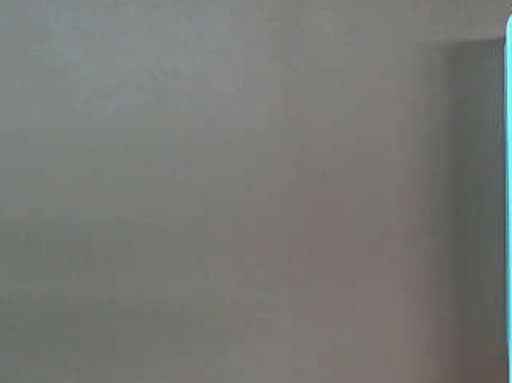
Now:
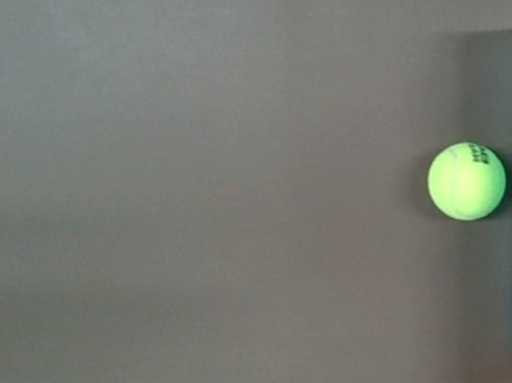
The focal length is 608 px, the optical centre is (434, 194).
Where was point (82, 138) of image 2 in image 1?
[81, 150]
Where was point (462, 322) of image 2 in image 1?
[456, 326]
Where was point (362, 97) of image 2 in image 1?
[354, 107]
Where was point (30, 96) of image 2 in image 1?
[30, 110]
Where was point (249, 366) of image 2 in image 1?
[247, 372]
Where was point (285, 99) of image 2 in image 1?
[279, 109]
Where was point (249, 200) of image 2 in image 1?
[245, 209]
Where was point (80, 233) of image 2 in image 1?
[80, 244]
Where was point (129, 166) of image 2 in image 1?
[127, 177]
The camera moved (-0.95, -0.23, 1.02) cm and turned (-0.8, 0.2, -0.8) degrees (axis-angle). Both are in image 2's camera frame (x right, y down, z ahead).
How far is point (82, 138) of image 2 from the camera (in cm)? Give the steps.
Match in image 1: (81, 150)
Lens distortion: small
With the camera's turn undone = (81, 150) rotated by (0.8, -0.2, 0.8) degrees = (78, 136)
Parallax in x = 78 − 82 = -4 px, too small to triangulate
Depth ≈ 54.6 cm
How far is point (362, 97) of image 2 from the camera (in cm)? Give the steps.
Match in image 1: (354, 107)
Lens distortion: small
With the camera's turn undone = (354, 107) rotated by (0.8, -0.2, 0.8) degrees = (353, 97)
Parallax in x = 353 − 362 = -9 px, too small to triangulate
Depth ≈ 54.1 cm
